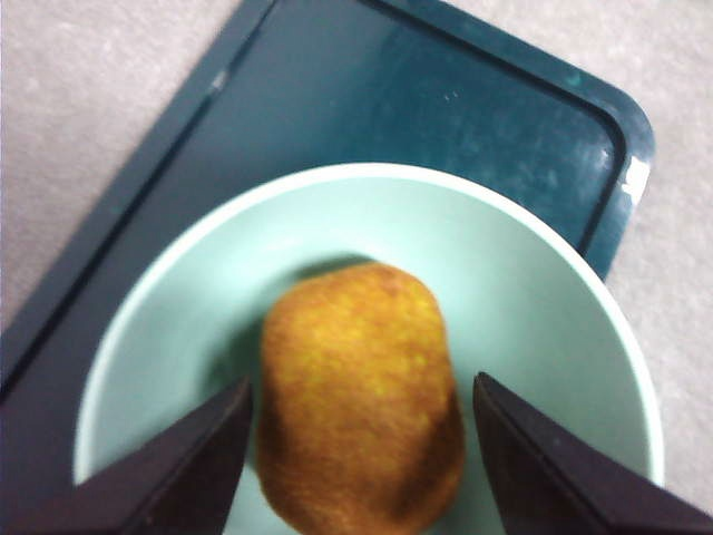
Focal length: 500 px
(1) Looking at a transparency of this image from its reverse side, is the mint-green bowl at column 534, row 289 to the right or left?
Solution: left
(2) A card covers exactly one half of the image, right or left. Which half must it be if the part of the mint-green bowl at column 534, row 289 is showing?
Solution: left
